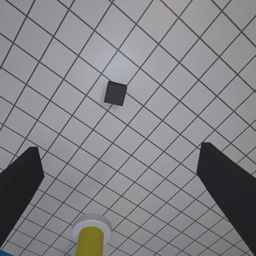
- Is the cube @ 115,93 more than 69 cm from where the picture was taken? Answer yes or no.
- no
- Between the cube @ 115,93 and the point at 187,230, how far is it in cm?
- 38 cm
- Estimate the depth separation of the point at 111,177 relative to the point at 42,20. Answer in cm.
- 11 cm
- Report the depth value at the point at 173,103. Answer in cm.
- 33 cm
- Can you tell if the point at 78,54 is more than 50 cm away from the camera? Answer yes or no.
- no
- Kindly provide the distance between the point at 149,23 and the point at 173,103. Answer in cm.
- 13 cm
